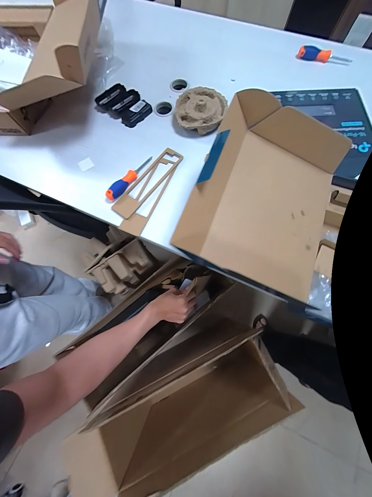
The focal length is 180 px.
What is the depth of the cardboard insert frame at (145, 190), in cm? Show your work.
Edges: (167, 148), (121, 230)
Real size across the line of sight ≈ 27.7 cm
Size in the image = √((167 - 121)² + (230 - 148)²) = 94 px
Depth = focal length × real size / size in the image = 180 × 27.7 / 94 = 53.0 cm
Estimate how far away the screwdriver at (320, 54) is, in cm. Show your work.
Edges: (296, 54), (351, 61)
Real size across the line of sight ≈ 20.1 cm
Size in the image = √((351 - 296)² + (61 - 54)²) = 55 px
Depth = focal length × real size / size in the image = 180 × 20.1 / 55 = 65.8 cm
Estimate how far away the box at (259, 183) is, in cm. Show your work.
Edges: (305, 114), (236, 273)
Real size across the line of sight ≈ 34.3 cm
Size in the image = √((305 - 236)² + (273 - 114)²) = 173 px
Depth = focal length × real size / size in the image = 180 × 34.3 / 173 = 35.7 cm
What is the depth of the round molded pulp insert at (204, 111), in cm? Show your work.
Edges: (177, 99), (222, 119)
Real size across the line of sight ≈ 15.9 cm
Size in the image = √((222 - 177)² + (119 - 99)²) = 49 px
Depth = focal length × real size / size in the image = 180 × 15.9 / 49 = 58.4 cm
